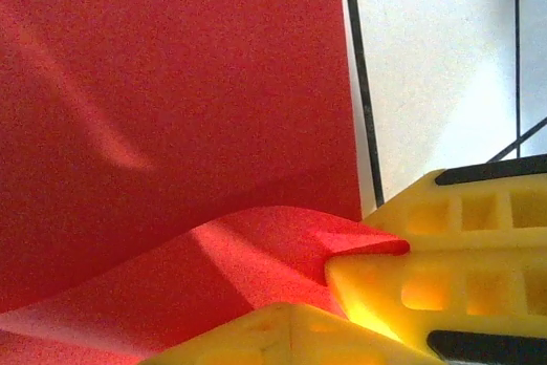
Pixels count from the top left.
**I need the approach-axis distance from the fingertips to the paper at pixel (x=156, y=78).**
1.2 cm.

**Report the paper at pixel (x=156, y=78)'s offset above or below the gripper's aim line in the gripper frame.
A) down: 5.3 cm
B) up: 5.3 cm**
B

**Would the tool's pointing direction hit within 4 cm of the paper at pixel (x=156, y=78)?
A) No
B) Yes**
A

